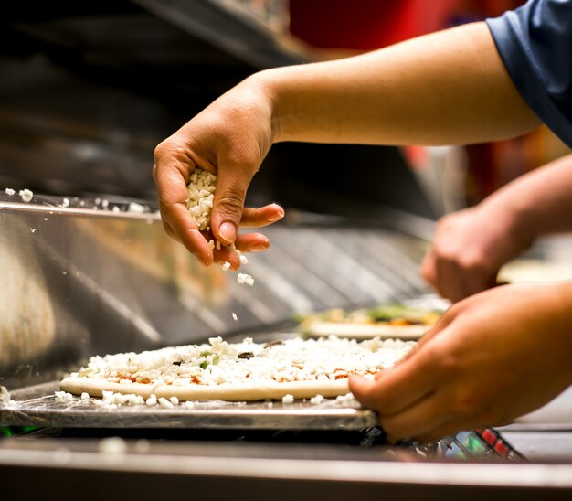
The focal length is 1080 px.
<question>Estimate the camera's range to the pizza dough at 238,369. Round it.</question>
<answer>The depth is 0.85m.</answer>
<question>What is the longest dimension of the pizza dough at 238,369? Round it.</question>
<answer>Best guess, 0.28m.</answer>
